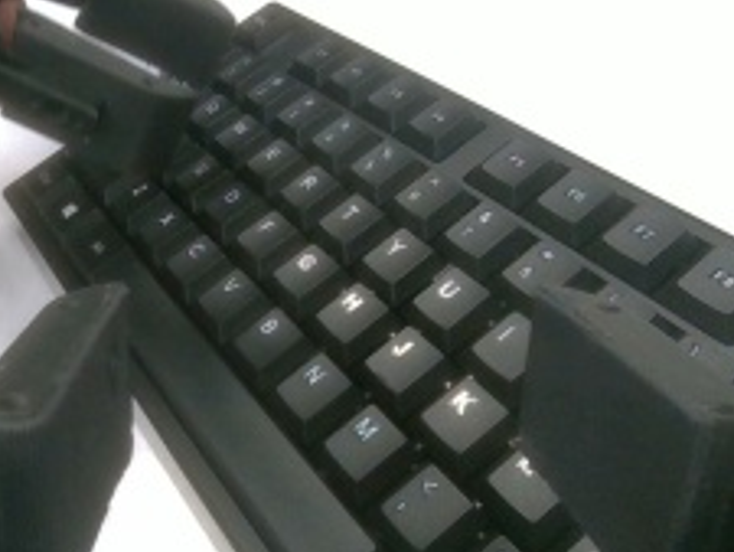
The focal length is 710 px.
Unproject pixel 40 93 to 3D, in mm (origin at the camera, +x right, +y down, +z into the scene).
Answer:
(-73, -41, 150)

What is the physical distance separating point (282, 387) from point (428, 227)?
0.057 m

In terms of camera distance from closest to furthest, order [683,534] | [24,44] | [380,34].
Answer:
[683,534] < [24,44] < [380,34]

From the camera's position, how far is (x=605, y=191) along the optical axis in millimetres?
180

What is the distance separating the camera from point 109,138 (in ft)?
0.521

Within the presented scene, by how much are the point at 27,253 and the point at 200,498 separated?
5.08 inches

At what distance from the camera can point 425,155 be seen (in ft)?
0.677

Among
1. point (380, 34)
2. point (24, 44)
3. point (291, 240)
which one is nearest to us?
point (24, 44)

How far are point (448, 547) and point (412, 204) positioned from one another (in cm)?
8.8

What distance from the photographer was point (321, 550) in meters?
0.141

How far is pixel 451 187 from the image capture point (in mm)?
192

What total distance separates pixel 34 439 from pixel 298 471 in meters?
0.097

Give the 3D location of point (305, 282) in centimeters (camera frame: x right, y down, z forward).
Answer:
(-1.6, 0.2, 18.1)

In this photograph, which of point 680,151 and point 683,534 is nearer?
point 683,534

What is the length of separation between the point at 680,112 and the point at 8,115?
0.189 meters

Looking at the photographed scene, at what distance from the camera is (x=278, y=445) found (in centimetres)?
15.7

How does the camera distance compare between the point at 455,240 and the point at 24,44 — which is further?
the point at 455,240

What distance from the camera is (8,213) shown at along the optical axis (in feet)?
0.833

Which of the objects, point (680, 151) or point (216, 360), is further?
point (680, 151)

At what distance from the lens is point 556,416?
0.313 ft

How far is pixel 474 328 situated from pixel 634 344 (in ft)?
0.271

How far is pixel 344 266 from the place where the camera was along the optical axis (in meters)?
0.188

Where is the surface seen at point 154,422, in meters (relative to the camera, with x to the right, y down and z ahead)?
(-0.053, 0.037, 0.171)
